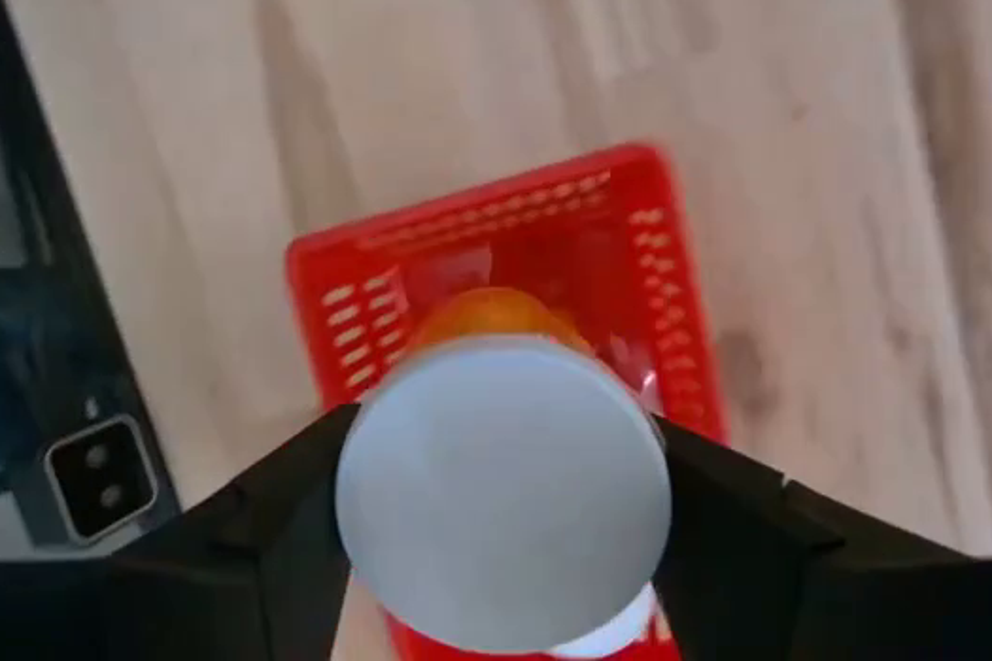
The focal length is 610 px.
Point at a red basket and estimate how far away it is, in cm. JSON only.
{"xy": [565, 233], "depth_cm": 20.9}
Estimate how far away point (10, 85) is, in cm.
27.3
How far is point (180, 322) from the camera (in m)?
0.267
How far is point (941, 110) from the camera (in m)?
0.180
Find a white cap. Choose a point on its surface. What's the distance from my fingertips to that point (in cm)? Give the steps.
Where the fingertips would meet: pixel (495, 427), depth ≈ 10.9 cm
White cap: pixel (507, 503), depth ≈ 8.2 cm
Forward = object depth - fingertip depth = 8.2 - 10.9 = -2.7 cm
Right of the fingertips ≈ -0.1 cm
Down from the fingertips ≈ 0.6 cm
Total distance = √(forward² + right² + down²) = √((-2.7)² + (-0.1)² + 0.6²) = 2.8 cm
